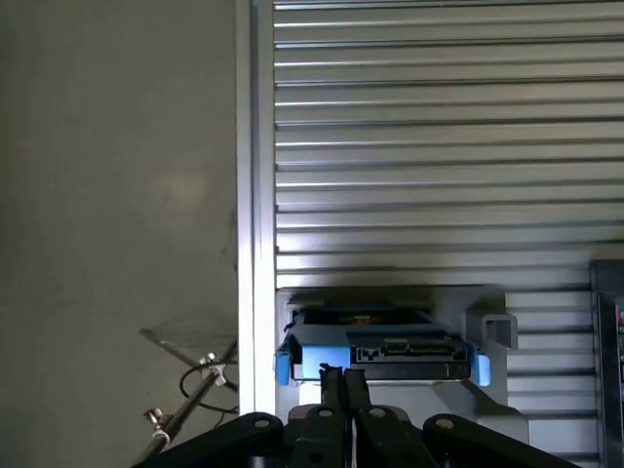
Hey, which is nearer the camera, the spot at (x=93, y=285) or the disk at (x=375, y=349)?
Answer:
The spot at (x=93, y=285) and the disk at (x=375, y=349) differ in depth, and the closer of them is the disk at (x=375, y=349).
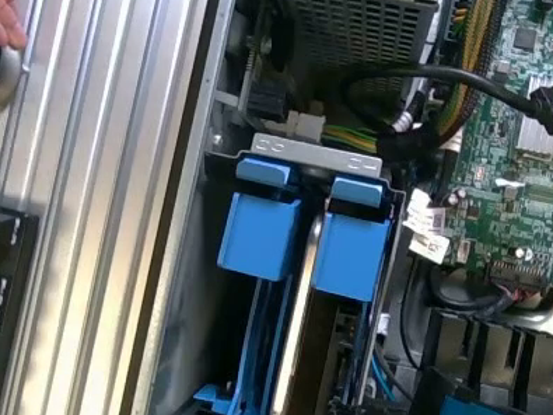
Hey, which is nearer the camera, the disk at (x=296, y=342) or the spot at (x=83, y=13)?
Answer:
The disk at (x=296, y=342) and the spot at (x=83, y=13) differ in depth, and the closer of them is the disk at (x=296, y=342).
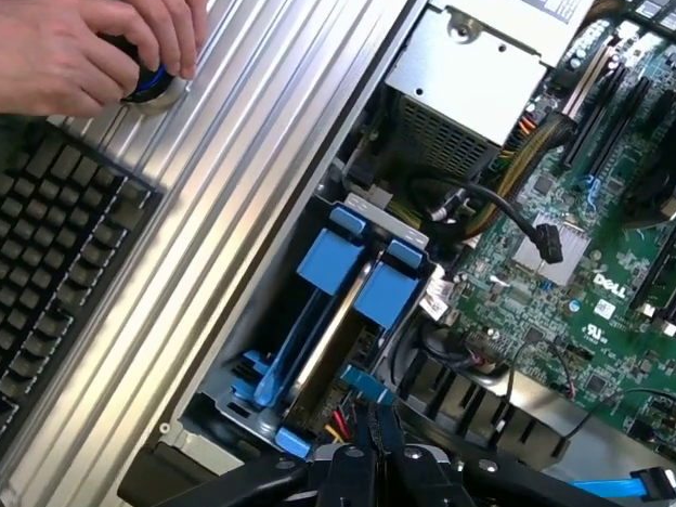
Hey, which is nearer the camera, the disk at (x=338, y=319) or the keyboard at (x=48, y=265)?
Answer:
The disk at (x=338, y=319) and the keyboard at (x=48, y=265) differ in depth, and the closer of them is the disk.
